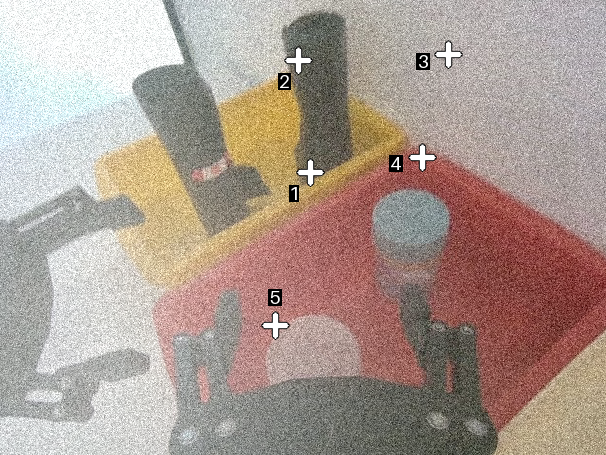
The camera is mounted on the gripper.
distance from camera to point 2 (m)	0.276
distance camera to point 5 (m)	0.295
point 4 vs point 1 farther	point 1
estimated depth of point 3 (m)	0.253
